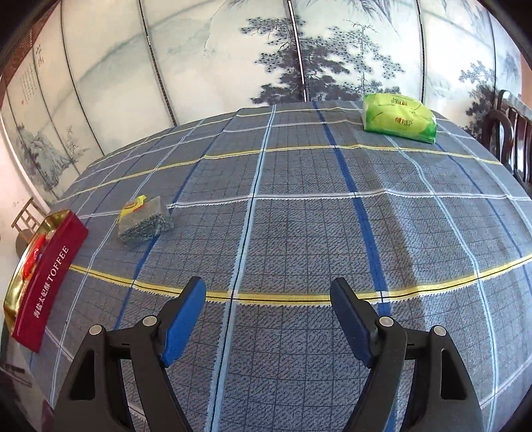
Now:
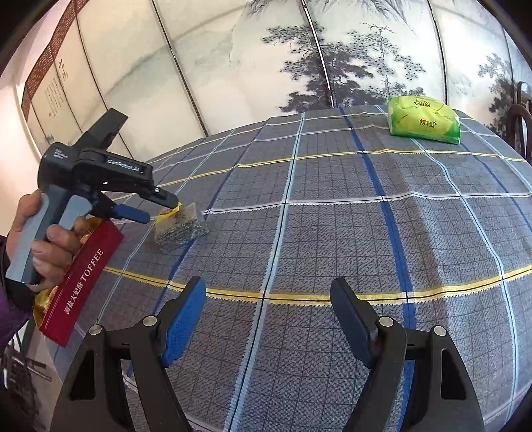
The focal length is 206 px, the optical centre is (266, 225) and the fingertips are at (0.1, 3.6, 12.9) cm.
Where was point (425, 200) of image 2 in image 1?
[398, 198]
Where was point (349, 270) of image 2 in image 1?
[321, 268]
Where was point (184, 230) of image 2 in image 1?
[148, 225]
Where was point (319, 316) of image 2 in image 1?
[291, 317]
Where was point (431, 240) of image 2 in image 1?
[405, 238]
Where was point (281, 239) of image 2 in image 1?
[248, 235]
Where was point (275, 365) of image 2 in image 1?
[248, 368]
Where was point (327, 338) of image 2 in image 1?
[301, 339]
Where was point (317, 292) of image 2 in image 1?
[288, 292]
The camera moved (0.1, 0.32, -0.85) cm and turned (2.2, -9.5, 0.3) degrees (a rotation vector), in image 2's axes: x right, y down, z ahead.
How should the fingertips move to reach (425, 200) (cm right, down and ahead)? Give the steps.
Same point in image 1: (398, 198)
Lens distortion: too large to triangulate
Estimated depth ~ 16.4 cm
Right of the camera ~ 16.3 cm
Down from the camera ~ -2.6 cm
From the fingertips = (right, down, depth) - fingertips = (16.3, -2.6, 16.4) - (0.1, 3.6, 12.9) = (16.2, -6.2, 3.5) cm
Between the fingers? no
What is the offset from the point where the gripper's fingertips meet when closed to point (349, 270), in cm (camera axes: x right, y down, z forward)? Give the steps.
Same point in image 1: (321, 268)
Lens distortion: too large to triangulate
Estimated depth ~ 14.5 cm
Right of the camera ~ 6.3 cm
Down from the camera ~ 3.4 cm
From the fingertips = (right, down, depth) - fingertips = (6.3, 3.4, 14.5) - (0.1, 3.6, 12.9) = (6.2, -0.2, 1.6) cm
Between the fingers? no
